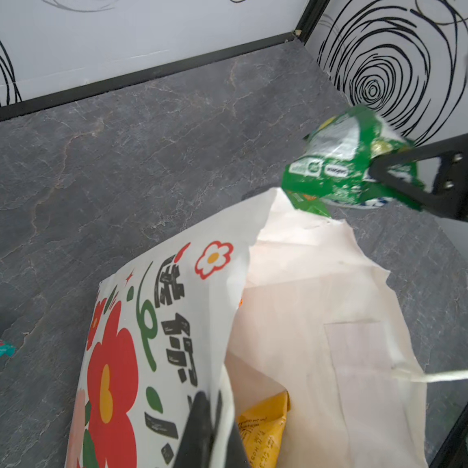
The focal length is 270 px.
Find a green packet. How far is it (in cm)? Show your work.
Pixel: (327, 176)
Opposite edges: (344, 113), (351, 206)
Span in the image = √((351 − 344)² + (206 − 113)²) = 93 px
True span ≈ 9.6 cm
Distance from the camera = focal length × true span / span in the image = 270 × 9.6 / 93 = 27.9 cm
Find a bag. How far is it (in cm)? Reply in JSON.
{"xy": [135, 403], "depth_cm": 13.0}
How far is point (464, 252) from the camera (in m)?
0.585
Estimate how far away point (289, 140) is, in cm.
51.4
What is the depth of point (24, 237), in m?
0.339
